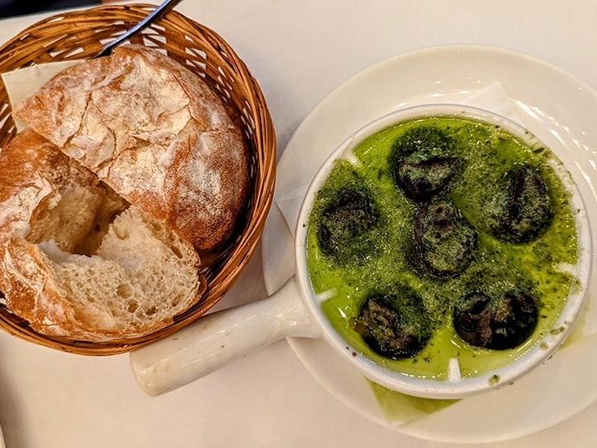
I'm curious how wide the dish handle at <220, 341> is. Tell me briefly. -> Roughly 2.6 cm.
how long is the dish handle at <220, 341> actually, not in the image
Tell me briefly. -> close to 9.4 cm
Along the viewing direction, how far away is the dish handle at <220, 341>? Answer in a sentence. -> It's roughly 33.5 cm from the lens.
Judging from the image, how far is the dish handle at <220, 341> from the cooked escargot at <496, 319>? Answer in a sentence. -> The distance is about 13.7 cm.
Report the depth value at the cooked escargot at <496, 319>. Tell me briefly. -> About 31.4 cm.
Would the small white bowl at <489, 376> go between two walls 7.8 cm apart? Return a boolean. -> false
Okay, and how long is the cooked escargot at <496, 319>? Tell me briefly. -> About 4.1 cm.
